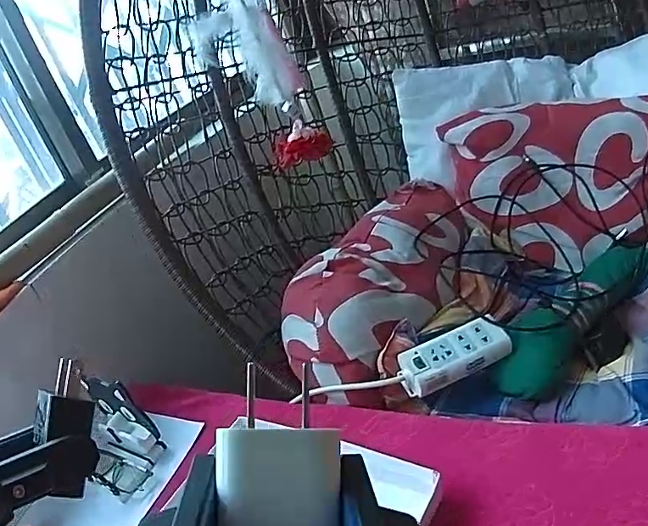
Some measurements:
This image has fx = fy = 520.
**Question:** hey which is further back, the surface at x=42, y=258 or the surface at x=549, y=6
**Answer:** The surface at x=549, y=6.

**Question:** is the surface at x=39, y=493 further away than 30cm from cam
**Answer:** No.

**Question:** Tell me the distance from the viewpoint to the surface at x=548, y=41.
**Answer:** About 84.0cm.

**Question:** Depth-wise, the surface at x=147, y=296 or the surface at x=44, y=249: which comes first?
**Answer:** The surface at x=44, y=249.

